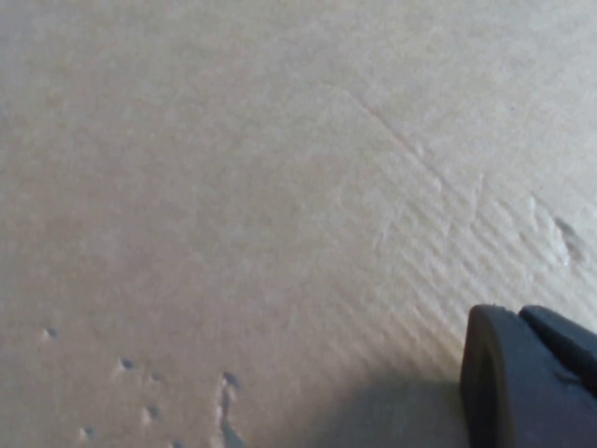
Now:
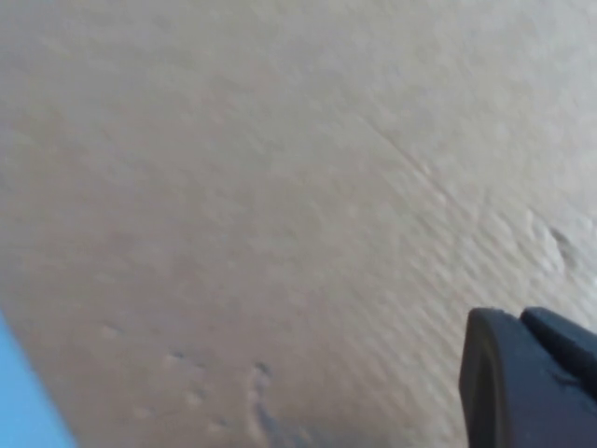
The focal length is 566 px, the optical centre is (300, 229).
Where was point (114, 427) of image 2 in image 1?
out of view
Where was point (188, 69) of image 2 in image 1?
[152, 33]
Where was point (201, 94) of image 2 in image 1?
[165, 61]
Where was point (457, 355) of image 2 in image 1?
[455, 359]
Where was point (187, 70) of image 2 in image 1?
[151, 34]
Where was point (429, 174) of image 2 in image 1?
[422, 155]
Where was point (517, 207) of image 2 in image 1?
[519, 194]
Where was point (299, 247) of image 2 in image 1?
[277, 237]
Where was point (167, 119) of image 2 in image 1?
[126, 89]
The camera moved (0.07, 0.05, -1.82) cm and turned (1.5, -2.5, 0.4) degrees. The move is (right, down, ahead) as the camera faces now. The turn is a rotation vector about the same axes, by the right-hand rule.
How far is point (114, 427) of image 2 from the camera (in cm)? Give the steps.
In image 1: out of view, so can't triangulate
Depth by eye ≈ 13.2 cm
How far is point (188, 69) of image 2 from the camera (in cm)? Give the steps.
In image 1: (152, 33)
Lens distortion: small
With the camera's turn undone = (152, 33) rotated by (-1.5, 2.5, -0.4) degrees = (178, 52)
Shift in y = 52 - 69 = -17 px
Pixels from centre = 52 - 229 = -177 px
Depth = (focal length * move down - pixels from centre * move ahead) / shift = (566 * 0.05 - (-177) * (-1.82)) / (-17) = (28.3 - 322.14) / (-17) = -293.84 / (-17) = 17.3 cm
